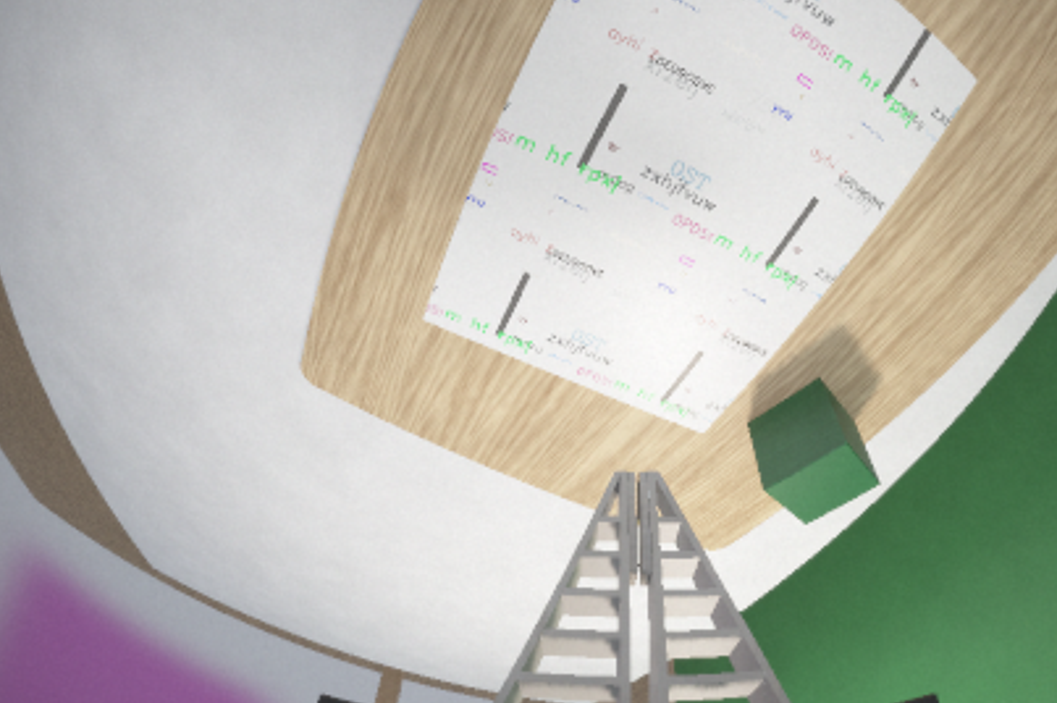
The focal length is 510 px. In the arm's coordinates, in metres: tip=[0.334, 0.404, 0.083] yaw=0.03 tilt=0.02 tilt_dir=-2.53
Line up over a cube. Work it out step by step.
Cube: at (811, 455)
Spot straight below the gripper: (626, 209)
Error right in the image: about 0.121 m
Error up in the image: about -0.126 m
Image right, in the arm's axes = (cos(yaw), sin(yaw)) = (cos(0.03), sin(0.03)) = (1.000, 0.030)
Image up, in the arm's axes = (-sin(yaw), cos(yaw)) = (-0.030, 1.000)
Move = error right * image right + error up * image up = 0.121 * (1.000, 0.030) + (-0.126) * (-0.030, 1.000) = (0.125, -0.122) m
New position = tip + move = (0.334, 0.404) + (0.125, -0.122) = (0.459, 0.282) m
Length of the move = sqrt(0.125^2 + (-0.122)^2) = 0.175 m
Lined up to begin with (within 0.02 m)? 0.175 >= 0.02, so no
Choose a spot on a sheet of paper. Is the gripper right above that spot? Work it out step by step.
Sheet of paper: at (691, 148)
Spot straight below the gripper: (626, 209)
Error right in the image: about 0.031 m
Error up in the image: about 0.036 m
Image right, in the arm's axes = (cos(yaw), sin(yaw)) = (cos(0.03), sin(0.03)) = (1.000, 0.030)
Image up, in the arm's axes = (-sin(yaw), cos(yaw)) = (-0.030, 1.000)
Move = error right * image right + error up * image up = 0.031 * (1.000, 0.030) + 0.036 * (-0.030, 1.000) = (0.030, 0.037) m
New position = tip + move = (0.334, 0.404) + (0.030, 0.037) = (0.364, 0.441) m
Length of the move = sqrt(0.030^2 + 0.037^2) = 0.048 m
Lined up (within 0.02 m)? 0.048 >= 0.02, so no
